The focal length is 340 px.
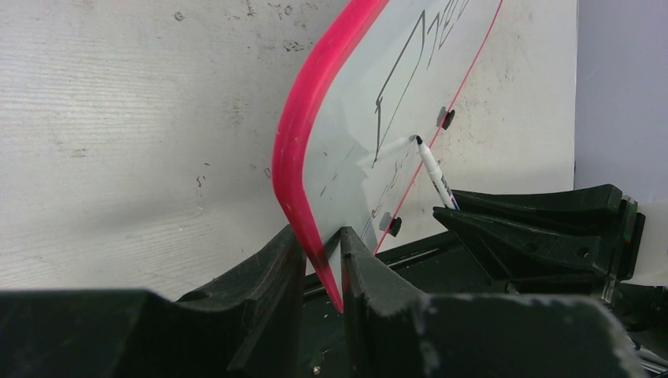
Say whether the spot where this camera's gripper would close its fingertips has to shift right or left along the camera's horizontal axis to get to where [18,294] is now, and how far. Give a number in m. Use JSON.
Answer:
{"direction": "left", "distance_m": 0.027}

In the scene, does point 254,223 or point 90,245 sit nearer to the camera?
point 90,245

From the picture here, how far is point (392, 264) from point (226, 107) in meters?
0.266

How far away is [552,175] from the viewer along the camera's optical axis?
645 millimetres

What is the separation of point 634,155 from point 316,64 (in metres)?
0.864

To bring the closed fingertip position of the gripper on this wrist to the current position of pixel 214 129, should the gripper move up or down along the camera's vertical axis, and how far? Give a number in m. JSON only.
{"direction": "up", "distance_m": 0.070}

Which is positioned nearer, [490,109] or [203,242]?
[203,242]

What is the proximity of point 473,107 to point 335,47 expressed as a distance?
0.474 meters

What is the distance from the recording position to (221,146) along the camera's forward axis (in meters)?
0.290

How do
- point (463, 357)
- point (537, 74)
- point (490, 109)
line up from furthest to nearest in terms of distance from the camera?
1. point (537, 74)
2. point (490, 109)
3. point (463, 357)

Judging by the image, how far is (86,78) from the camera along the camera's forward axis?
0.766 ft

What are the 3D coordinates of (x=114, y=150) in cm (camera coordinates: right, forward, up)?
(-15.9, 24.6, 3.2)

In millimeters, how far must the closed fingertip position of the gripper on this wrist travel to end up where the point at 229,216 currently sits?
172

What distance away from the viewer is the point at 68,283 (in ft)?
0.777

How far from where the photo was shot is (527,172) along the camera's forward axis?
58.9cm

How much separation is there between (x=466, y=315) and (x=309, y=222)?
7.2 cm

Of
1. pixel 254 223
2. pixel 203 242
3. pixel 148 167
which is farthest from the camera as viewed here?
pixel 254 223

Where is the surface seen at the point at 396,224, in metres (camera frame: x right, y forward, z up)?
(0.078, 0.411, -0.037)

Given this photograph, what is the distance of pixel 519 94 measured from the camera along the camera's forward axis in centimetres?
55.4

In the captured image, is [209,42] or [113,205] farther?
[209,42]

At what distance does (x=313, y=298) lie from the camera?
14.03 inches

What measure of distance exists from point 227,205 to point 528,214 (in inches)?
9.66

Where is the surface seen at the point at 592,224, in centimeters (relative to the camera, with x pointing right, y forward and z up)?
(18.2, 23.5, -2.2)

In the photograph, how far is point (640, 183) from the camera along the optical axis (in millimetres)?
674

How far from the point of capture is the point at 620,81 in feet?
2.226

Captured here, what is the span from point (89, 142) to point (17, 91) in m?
0.047

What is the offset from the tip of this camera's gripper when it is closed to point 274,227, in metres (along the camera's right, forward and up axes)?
(-0.049, 0.174, -0.016)
